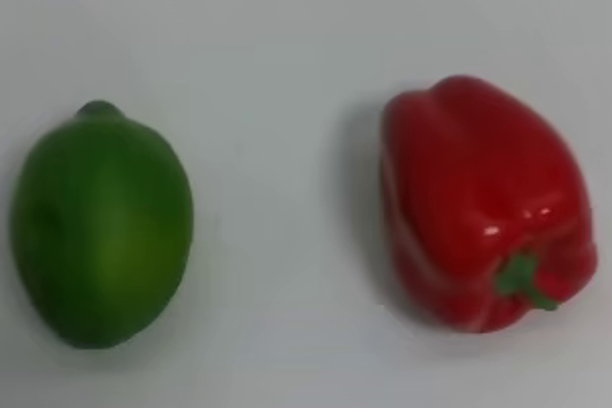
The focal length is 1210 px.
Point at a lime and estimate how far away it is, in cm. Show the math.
Location: (99, 227)
Endpoints: (39, 141), (163, 310)
Span in the image = √((163 - 39)² + (310 - 141)²) = 210 px
True span ≈ 7.4 cm
Distance = focal length · true span / span in the image = 1210 · 7.4 / 210 = 42.6 cm
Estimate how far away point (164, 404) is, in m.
0.45
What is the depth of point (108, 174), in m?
0.42
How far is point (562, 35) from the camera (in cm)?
49.7
